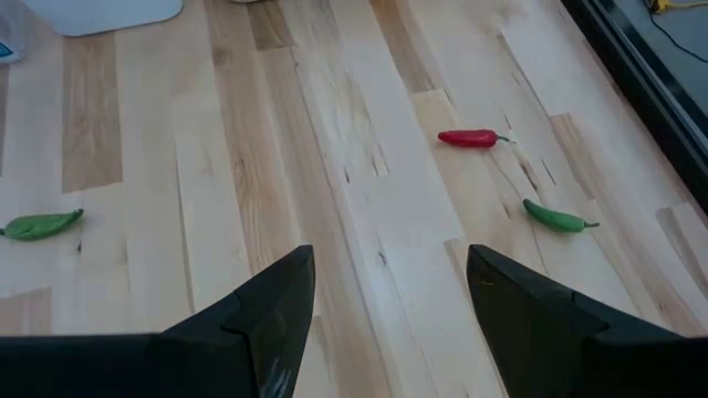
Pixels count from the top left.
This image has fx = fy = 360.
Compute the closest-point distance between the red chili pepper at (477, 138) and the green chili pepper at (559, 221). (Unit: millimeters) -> approx. 57 mm
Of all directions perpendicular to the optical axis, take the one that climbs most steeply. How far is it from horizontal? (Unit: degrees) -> approx. 23 deg
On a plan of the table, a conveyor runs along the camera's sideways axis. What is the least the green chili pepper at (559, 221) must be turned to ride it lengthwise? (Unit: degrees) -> approx. 23 deg
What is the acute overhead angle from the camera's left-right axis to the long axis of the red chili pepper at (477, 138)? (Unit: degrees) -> approx. 1 deg
